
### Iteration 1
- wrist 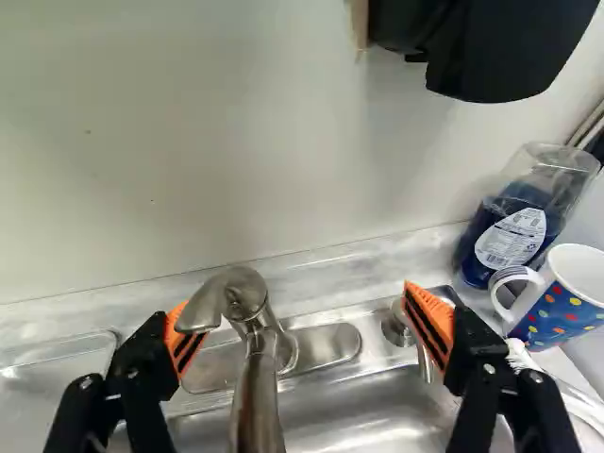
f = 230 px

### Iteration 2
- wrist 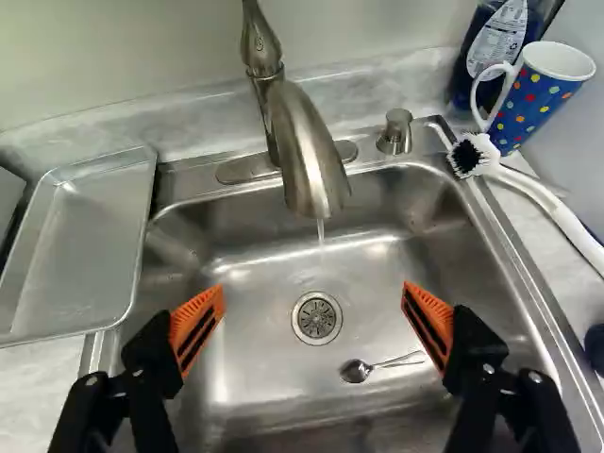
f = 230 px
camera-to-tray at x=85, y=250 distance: 355 millimeters
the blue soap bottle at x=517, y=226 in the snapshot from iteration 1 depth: 268 millimeters
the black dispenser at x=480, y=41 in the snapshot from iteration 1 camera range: 115 millimeters
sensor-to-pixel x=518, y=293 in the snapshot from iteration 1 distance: 303 millimeters
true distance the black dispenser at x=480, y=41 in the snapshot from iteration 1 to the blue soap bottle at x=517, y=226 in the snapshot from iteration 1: 239 millimeters
